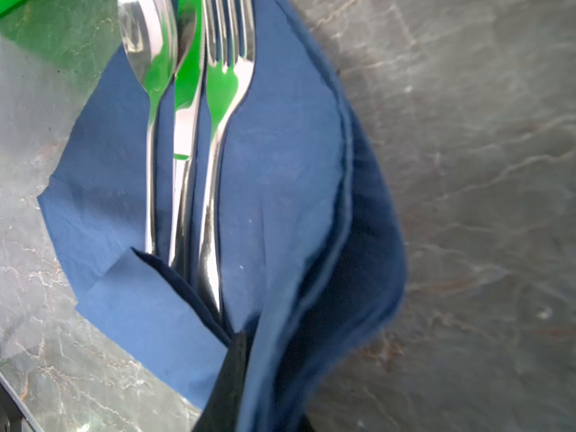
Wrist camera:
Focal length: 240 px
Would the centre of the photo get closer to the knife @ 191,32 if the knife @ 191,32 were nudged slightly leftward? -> No.
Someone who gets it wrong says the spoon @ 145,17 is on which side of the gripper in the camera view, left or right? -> Right.
